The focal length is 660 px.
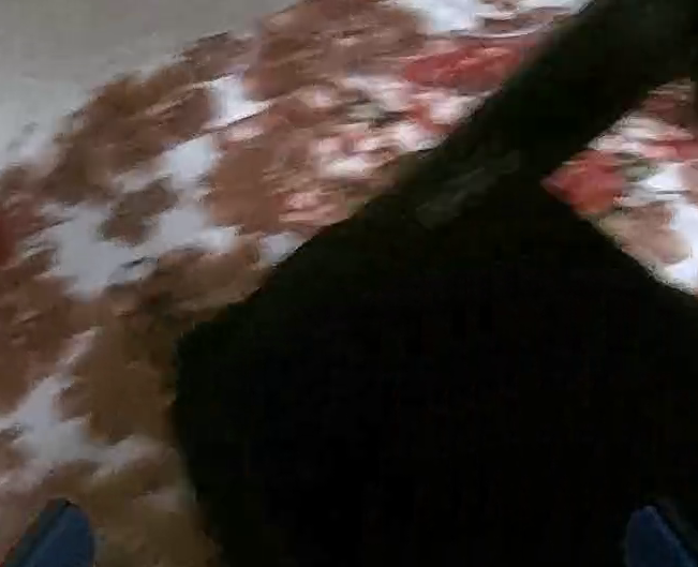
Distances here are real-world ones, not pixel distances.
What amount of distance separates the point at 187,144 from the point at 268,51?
0.134 meters

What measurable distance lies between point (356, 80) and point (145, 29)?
24.2 cm

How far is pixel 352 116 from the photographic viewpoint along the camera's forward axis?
611 mm

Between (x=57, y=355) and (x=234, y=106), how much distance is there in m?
0.300

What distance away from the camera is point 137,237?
0.562 meters

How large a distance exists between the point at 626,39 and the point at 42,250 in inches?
23.01

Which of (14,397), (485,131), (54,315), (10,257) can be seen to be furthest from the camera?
(10,257)

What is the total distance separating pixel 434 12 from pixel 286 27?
0.548 feet

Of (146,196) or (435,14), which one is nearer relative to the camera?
(146,196)

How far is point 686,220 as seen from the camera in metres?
0.442

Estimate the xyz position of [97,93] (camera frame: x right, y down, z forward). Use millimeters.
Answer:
(-272, -208, 660)

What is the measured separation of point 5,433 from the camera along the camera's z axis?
436 mm

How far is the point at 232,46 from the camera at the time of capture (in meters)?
0.659

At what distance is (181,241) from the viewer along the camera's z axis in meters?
0.550

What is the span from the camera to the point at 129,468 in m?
0.387

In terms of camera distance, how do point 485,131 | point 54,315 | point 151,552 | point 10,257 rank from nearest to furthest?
1. point 485,131
2. point 151,552
3. point 54,315
4. point 10,257

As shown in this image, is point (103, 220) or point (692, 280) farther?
point (103, 220)

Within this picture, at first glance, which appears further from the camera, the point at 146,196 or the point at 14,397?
the point at 146,196

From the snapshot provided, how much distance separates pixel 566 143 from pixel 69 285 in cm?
51.2

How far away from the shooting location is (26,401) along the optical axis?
0.461 m

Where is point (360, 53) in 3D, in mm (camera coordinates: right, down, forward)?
(12, -241, 661)

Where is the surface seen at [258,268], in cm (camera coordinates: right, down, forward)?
(-7.1, -1.2, 51.7)

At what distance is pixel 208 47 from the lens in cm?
66.2
